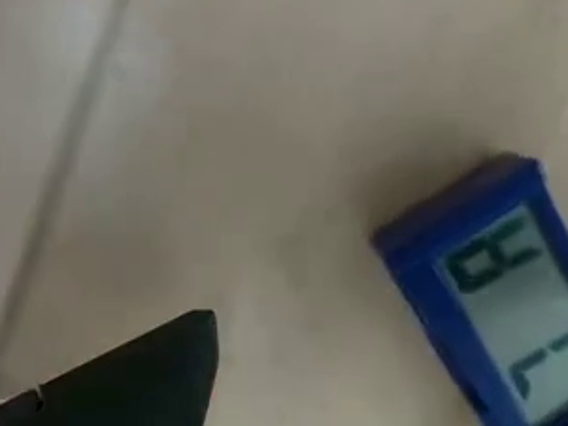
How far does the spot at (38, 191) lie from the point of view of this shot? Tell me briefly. 0.124 m, roughly.
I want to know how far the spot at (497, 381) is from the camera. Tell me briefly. Somewhere near 0.121 m.
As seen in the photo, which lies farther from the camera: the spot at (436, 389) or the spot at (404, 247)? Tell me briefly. The spot at (436, 389), I'd say.
